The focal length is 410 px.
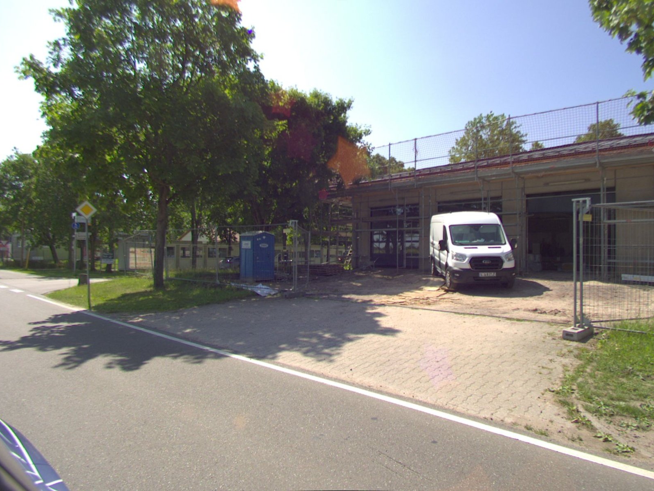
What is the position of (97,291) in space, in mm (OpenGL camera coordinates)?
(-7891, -1551, -14423)

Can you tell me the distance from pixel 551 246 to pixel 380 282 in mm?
16162

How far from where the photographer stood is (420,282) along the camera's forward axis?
582 inches

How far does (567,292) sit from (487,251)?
2.41 m

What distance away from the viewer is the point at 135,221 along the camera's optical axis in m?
33.6

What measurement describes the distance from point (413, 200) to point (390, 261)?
3715 millimetres

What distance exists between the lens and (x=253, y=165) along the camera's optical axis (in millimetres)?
12534

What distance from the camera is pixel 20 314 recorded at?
409 inches

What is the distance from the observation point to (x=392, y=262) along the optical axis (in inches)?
918

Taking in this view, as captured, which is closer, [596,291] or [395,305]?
[395,305]

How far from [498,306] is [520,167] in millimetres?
8655

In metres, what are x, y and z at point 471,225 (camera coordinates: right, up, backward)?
(4.69, 0.63, -12.97)

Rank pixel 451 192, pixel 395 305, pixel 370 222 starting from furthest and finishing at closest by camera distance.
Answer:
1. pixel 370 222
2. pixel 451 192
3. pixel 395 305

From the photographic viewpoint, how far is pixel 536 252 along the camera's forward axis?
68.1ft

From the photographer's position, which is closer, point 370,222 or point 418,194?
point 418,194

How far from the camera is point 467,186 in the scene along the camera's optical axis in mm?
20002

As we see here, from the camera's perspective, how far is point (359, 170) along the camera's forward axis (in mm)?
20851

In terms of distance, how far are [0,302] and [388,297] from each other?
1189cm

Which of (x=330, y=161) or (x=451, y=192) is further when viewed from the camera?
(x=451, y=192)

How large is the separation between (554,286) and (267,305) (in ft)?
28.4

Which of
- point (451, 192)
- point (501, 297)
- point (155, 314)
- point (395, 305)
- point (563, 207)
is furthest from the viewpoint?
point (451, 192)

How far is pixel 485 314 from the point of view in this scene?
306 inches

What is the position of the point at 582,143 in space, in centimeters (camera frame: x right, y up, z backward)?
(930, 361, -1442)
